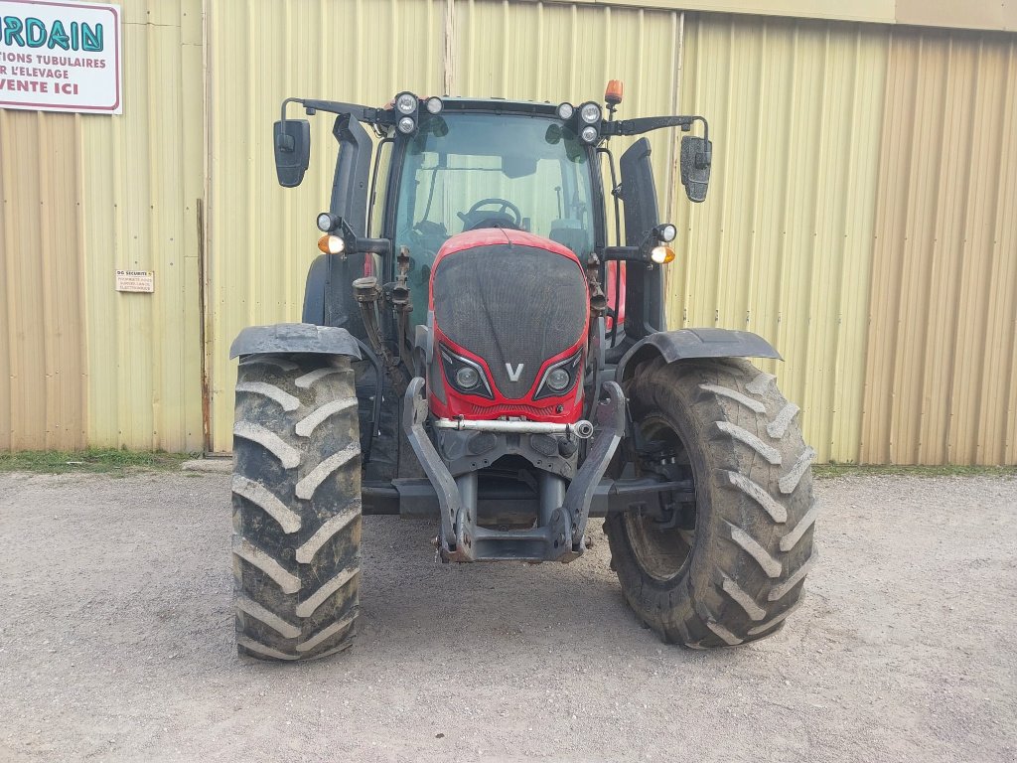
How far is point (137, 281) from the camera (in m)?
7.699
